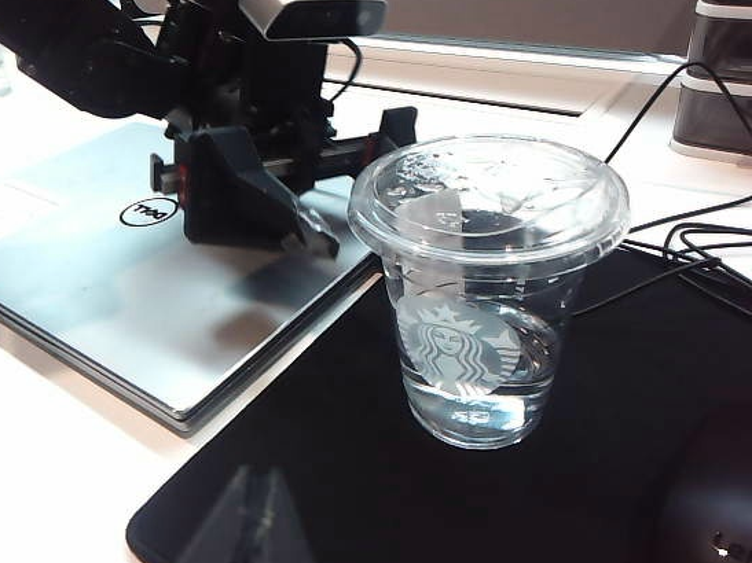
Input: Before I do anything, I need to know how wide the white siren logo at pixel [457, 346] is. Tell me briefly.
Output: About 4.4 cm, judging by the image.
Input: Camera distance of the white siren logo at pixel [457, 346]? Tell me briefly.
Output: 22.3 cm or so.
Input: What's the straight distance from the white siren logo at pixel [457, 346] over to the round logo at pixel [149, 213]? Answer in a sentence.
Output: That's roughly 27.2 cm.
